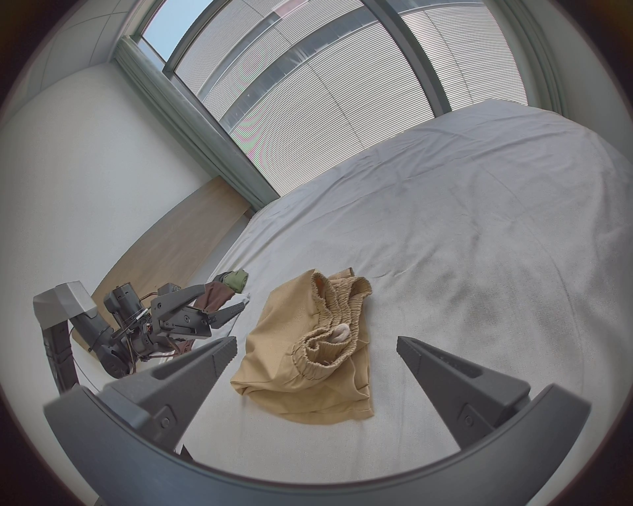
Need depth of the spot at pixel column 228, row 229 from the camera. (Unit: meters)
1.196 meters
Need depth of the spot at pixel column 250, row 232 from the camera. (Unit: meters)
1.075 meters
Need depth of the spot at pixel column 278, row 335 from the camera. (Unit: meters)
0.261 meters
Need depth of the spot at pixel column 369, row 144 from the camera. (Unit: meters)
1.007 meters
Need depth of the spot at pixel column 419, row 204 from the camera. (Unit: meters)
0.329 meters
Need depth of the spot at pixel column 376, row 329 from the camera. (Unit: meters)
0.216 meters
